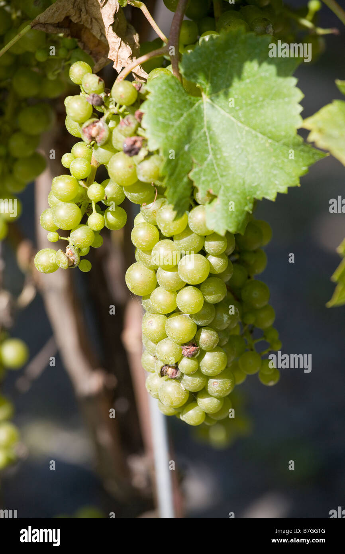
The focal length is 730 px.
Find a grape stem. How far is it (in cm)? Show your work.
Location: (310, 24)
Edges: (284, 12), (338, 34)
Apparent size = √((338 − 284)² + (34 − 12)²) = 58 px
Real size ≈ 3.0 cm
Distance = focal length × real size ÷ apparent size = 730 × 3.0 ÷ 58 = 37.8 cm
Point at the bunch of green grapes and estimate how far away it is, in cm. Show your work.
Location: (167, 255)
Edges: (71, 67), (228, 407)
Apparent size = √((228 − 71)² + (407 − 67)²) = 374 px
Real size ≈ 16.1 cm
Distance = focal length × real size ÷ apparent size = 730 × 16.1 ÷ 374 = 31.4 cm
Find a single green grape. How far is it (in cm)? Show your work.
Location: (140, 279)
Edges: (130, 266), (150, 293)
Apparent size = √((150 − 130)² + (293 − 266)²) = 34 px
Real size ≈ 1.5 cm
Distance = focal length × real size ÷ apparent size = 730 × 1.5 ÷ 34 = 32.2 cm
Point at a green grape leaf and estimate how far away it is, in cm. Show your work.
Location: (229, 128)
Edges: (222, 232), (231, 33)
Apparent size = √((231 − 222)² + (232 − 33)²) = 199 px
Real size ≈ 7.9 cm
Distance = focal length × real size ÷ apparent size = 730 × 7.9 ÷ 199 = 29.0 cm
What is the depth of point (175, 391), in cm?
32.8
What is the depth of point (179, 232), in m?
0.304
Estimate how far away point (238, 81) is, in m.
0.292
